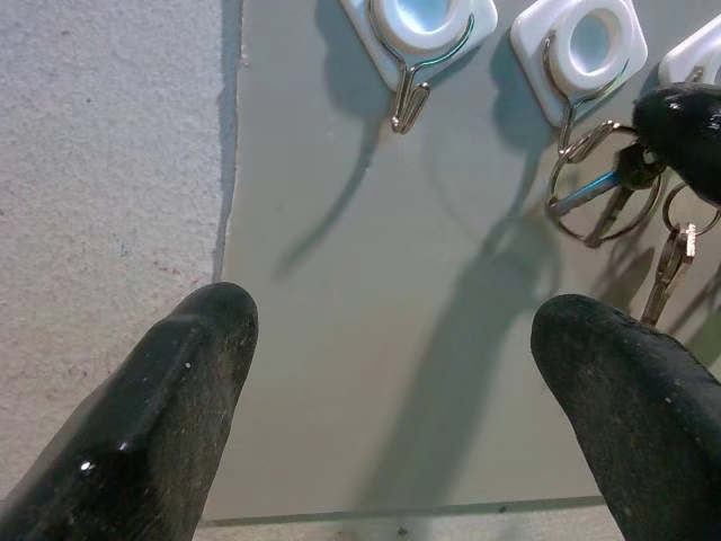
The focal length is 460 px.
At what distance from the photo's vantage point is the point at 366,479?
0.670ft

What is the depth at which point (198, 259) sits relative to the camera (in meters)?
0.160

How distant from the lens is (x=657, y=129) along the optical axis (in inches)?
4.63

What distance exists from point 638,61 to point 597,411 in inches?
5.57

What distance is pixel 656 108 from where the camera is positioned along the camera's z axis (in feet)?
0.381

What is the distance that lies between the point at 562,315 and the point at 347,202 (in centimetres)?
8.9

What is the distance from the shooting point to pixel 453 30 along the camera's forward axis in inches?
5.72

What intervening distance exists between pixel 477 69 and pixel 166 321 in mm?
128

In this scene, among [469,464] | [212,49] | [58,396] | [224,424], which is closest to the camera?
[224,424]

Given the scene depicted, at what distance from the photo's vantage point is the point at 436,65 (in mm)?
150

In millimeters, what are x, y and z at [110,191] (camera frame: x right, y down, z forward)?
(-82, -27, 148)

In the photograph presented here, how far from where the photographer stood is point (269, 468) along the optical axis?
19.2 cm

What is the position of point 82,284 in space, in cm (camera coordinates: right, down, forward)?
(-9.6, 0.4, 15.7)

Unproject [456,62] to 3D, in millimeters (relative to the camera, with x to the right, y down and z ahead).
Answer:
(31, -70, 151)

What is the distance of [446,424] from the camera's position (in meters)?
0.202

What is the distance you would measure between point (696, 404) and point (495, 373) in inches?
5.56

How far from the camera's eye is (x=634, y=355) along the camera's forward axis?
0.229ft

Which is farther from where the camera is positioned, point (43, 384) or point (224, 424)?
point (43, 384)

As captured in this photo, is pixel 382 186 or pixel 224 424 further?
pixel 382 186

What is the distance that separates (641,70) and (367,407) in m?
0.165

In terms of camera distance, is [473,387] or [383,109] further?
[473,387]

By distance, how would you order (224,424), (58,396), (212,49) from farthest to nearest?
(58,396) > (212,49) > (224,424)

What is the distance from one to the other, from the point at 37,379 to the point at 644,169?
225mm
